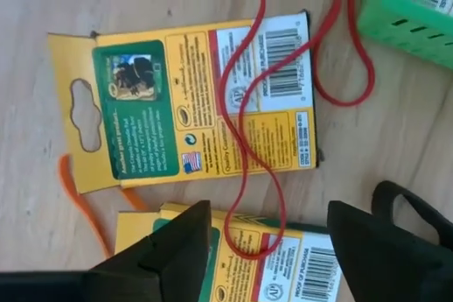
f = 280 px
### Need to align with the yellow crayon box located at column 149, row 71: what's my horizontal and vertical correction? [centimeters] Round it. Answer in JSON. Positive means left and down.
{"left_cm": 5, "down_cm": -5}

### What's the horizontal offset of the green basket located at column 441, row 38 from the tool tip in this view? [centimeters] Round it. Answer in JSON. Use signs: + is left.
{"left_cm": -6}

### In the wrist image, what vertical offset does the green basket have from the end effector's pointing axis? [centimeters] Round it. Answer in JSON. Use signs: + is down.
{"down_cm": -6}

### Work out how far the green basket is from the camera's viewpoint. [centimeters] Round it. Answer in JSON.
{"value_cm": 9}

### How far forward, along the gripper's axis, is the yellow crayon box located at column 149, row 71 from the tips of the jaws? [centimeters] Round it. Answer in JSON.
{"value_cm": 4}

